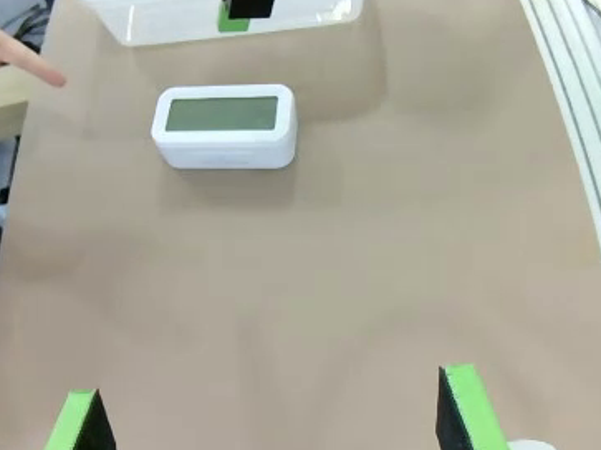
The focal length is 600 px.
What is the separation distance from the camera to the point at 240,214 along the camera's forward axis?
570 mm

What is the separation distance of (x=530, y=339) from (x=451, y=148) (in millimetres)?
202

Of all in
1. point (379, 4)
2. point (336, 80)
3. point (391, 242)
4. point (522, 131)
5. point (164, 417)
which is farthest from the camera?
point (379, 4)

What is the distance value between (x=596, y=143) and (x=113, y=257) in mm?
604

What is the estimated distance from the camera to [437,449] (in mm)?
460

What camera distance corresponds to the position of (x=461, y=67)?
2.037ft

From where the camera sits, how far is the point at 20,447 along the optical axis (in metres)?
0.489

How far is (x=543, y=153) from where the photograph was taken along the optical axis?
1.860ft

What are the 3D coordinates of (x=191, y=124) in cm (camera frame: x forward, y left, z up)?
(56.5, 10.4, 9.6)

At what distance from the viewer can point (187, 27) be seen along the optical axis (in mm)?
645

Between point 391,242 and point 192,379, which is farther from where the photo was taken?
point 391,242

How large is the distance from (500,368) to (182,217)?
325 mm

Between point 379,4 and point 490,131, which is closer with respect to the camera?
point 490,131

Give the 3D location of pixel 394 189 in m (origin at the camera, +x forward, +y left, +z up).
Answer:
(0.565, -0.089, 0.034)

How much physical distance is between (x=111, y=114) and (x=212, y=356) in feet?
0.989

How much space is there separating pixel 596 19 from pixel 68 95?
759mm

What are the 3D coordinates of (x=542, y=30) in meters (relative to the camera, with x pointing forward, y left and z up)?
(0.808, -0.358, 0.284)

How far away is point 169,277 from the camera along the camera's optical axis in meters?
0.550

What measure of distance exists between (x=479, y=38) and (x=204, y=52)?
312 millimetres

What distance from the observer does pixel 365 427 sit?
0.473 meters

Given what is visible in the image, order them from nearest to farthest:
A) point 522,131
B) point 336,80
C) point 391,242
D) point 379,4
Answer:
point 391,242, point 522,131, point 336,80, point 379,4

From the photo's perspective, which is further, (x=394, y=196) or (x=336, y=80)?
(x=336, y=80)

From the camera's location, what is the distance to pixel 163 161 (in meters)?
0.606
